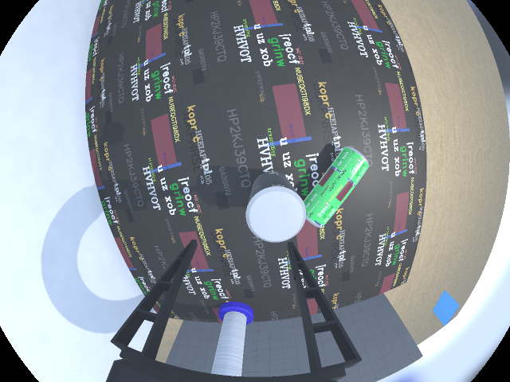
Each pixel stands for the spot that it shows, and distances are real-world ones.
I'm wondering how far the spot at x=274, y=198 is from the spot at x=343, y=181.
~128 millimeters.
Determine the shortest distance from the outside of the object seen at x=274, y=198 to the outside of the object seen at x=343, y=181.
~16 millimeters.
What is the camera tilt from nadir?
~14°.
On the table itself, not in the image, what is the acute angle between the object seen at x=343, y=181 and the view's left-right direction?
~55°.
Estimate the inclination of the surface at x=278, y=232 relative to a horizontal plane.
~0°.
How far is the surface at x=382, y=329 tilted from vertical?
~0°.
